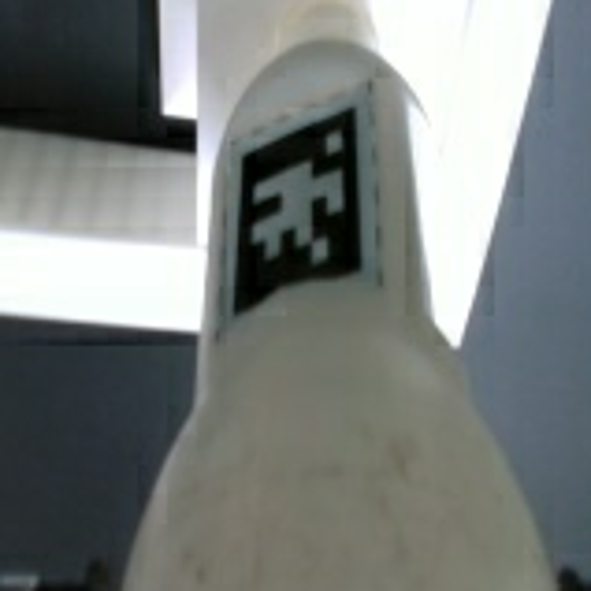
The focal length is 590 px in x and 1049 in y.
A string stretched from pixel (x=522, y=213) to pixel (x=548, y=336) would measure 2 inches.
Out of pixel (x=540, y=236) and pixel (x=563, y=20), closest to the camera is pixel (x=563, y=20).
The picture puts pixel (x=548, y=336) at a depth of 10 inches.
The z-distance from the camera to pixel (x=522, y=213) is 9 inches.
